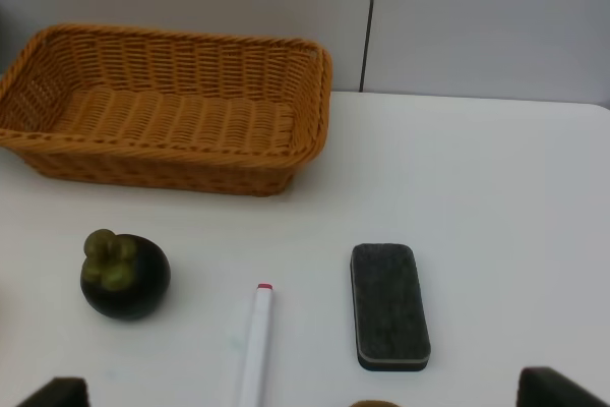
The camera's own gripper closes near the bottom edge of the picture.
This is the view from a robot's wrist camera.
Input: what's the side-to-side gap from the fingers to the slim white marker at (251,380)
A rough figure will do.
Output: 0.03 meters to the left or so.
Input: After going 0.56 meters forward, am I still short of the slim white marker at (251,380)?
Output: no
